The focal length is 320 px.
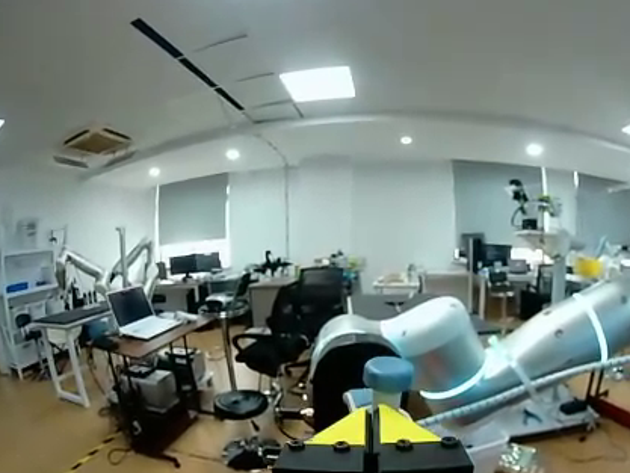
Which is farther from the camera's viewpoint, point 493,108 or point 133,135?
point 133,135

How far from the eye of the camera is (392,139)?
3.989 meters

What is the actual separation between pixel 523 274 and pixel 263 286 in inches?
145.46

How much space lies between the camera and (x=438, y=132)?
3.563 meters

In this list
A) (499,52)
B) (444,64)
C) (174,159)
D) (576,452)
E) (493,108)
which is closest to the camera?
(576,452)

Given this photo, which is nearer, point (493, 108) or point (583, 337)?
point (583, 337)

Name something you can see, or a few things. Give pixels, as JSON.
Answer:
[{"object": "pipette", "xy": [389, 374]}]

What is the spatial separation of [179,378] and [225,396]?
77.2cm

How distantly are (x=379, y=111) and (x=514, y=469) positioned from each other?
11.186 feet

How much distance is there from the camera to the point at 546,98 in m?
2.316

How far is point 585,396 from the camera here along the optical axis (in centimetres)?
144.8

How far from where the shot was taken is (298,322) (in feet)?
8.679

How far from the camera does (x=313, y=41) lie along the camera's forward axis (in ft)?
6.616

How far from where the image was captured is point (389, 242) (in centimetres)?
485.2

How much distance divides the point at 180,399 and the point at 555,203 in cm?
300.6

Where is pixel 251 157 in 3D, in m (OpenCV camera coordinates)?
(-0.978, -1.203, 4.720)

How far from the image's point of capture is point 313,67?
2.396m

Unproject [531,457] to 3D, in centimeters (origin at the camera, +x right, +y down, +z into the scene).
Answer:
(109.9, 112.4, 108.4)
